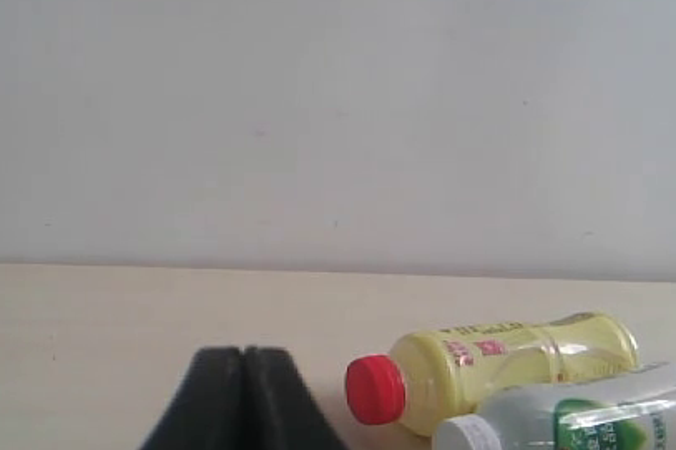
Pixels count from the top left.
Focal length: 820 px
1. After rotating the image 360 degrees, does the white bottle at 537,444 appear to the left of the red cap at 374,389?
no
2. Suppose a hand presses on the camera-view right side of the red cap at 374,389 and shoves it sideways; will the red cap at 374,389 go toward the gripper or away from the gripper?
toward the gripper
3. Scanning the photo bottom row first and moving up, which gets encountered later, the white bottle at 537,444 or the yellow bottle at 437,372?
the yellow bottle
